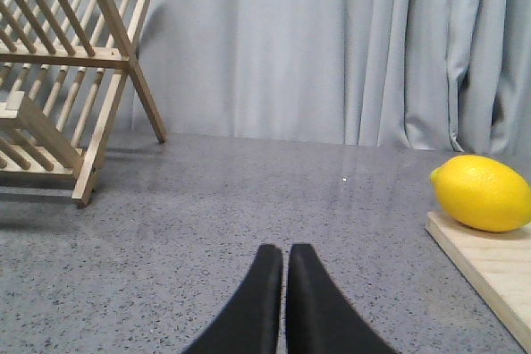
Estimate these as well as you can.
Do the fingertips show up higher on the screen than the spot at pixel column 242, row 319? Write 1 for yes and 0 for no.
1.

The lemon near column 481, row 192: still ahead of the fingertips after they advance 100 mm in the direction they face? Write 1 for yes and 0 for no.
1

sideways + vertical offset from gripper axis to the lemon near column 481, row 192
170 mm to the right; 95 mm down.

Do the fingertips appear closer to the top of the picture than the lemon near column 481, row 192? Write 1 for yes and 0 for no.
0.

